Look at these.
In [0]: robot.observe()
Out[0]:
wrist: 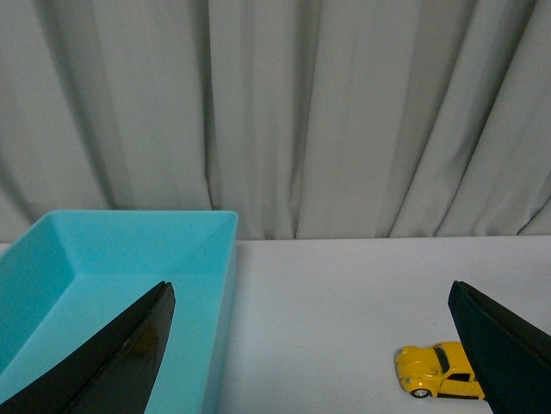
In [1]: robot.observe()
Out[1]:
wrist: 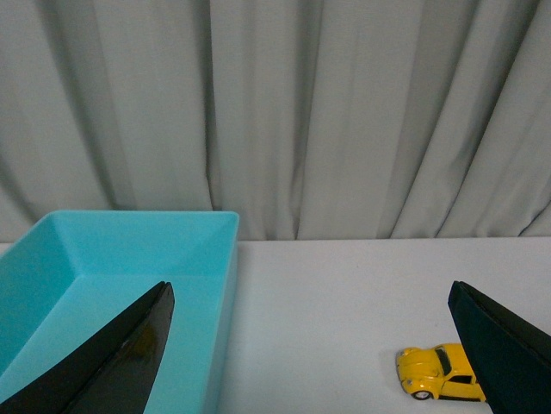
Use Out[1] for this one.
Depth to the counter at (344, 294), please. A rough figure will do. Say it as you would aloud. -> Forty-four centimetres.
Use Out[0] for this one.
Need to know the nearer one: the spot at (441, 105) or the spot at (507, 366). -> The spot at (507, 366).
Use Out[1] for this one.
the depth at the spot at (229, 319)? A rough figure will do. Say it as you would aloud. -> Thirty-seven centimetres.
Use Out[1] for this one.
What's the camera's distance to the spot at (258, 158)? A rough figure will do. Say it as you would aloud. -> Forty-five centimetres.
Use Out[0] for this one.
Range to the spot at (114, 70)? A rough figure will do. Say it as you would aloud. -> Thirty-eight centimetres.
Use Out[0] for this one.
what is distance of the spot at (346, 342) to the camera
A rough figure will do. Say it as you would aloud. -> Thirty-eight centimetres.
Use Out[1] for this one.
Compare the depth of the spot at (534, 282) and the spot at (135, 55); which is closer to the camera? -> The spot at (135, 55).
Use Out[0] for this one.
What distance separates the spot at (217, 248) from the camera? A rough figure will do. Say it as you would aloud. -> Forty-four centimetres.
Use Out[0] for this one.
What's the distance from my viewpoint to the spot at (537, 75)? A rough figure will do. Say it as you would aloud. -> Thirty-nine centimetres.
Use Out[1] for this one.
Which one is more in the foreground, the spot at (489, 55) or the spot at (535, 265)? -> The spot at (489, 55).
